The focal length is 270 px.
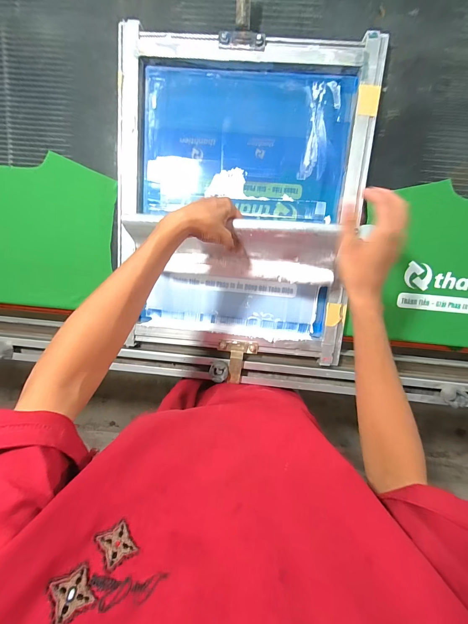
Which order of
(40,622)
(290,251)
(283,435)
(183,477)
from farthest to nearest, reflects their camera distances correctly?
(290,251) > (283,435) > (183,477) > (40,622)

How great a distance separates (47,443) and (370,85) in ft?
2.287

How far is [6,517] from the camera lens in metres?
0.187

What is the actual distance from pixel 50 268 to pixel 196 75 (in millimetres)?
682

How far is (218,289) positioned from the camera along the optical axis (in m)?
0.585

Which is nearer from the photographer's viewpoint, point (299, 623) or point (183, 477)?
point (299, 623)

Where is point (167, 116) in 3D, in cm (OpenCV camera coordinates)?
(-13.2, -38.7, 54.5)

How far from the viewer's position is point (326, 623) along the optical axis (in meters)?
0.196

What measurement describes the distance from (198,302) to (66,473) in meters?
0.389

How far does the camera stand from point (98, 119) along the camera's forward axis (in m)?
0.561

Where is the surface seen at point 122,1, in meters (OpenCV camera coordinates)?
(-0.218, -0.607, 0.536)

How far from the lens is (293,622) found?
190 mm

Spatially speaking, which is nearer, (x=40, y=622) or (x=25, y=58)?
(x=40, y=622)

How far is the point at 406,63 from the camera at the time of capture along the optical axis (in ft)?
1.664

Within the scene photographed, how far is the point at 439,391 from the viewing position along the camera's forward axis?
576 mm

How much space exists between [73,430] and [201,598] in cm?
17.6

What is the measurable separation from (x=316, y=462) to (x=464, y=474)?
1.648 m

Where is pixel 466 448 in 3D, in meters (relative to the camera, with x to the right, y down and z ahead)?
(1.300, 0.767, 1.538)

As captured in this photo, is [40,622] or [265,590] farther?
[265,590]

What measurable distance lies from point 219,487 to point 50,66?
0.825 metres

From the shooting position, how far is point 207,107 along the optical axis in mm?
536

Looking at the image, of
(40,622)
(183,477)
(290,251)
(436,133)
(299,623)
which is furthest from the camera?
(436,133)

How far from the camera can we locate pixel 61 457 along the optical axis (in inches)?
9.56
